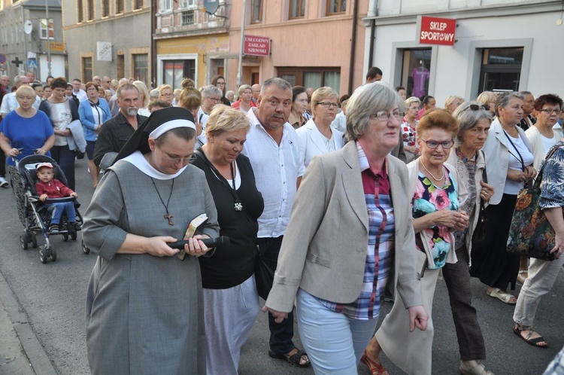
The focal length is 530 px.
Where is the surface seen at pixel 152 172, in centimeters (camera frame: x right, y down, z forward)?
(-67, -8, 277)

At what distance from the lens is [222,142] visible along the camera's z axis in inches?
131

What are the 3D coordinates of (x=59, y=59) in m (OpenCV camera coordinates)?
(-19.60, -11.24, 47.00)

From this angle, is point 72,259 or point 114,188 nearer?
point 114,188

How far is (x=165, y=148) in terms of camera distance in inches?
107

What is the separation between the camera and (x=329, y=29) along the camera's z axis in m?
17.9

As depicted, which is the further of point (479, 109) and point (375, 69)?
point (375, 69)

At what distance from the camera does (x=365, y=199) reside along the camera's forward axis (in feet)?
8.84

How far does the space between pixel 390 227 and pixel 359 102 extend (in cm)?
66

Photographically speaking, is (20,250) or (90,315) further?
(20,250)

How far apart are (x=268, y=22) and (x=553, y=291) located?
17070 millimetres

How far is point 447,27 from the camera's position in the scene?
13.6 metres

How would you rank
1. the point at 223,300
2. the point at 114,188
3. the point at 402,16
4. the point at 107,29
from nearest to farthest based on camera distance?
the point at 114,188
the point at 223,300
the point at 402,16
the point at 107,29

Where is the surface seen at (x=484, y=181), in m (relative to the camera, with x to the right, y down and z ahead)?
(1.72, -0.05, 4.53)

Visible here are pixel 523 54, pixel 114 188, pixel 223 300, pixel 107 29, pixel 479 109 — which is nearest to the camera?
pixel 114 188

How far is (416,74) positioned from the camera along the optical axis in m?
15.6

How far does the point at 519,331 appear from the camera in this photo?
4781 mm

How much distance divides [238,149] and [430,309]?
1735 mm

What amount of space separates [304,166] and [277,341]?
1.46 meters

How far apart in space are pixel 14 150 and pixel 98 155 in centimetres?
305

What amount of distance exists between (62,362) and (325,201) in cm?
267

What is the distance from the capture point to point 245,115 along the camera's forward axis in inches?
136

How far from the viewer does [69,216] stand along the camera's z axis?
22.5 feet
